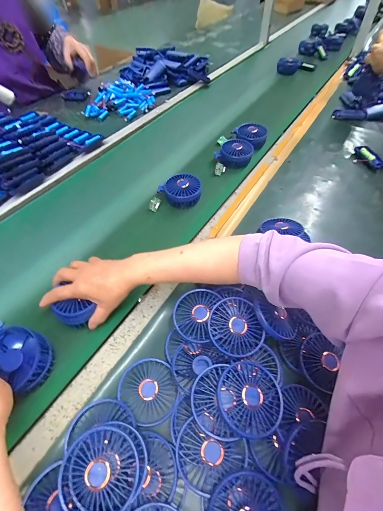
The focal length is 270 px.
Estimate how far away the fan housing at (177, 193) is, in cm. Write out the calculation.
Opposite edges: (157, 190), (201, 190)
Actual size ≈ 10.5 cm
Size in pixels = 201 − 157 = 44 px
Depth = focal length × actual size / size in pixels = 270 × 10.5 / 44 = 64.4 cm
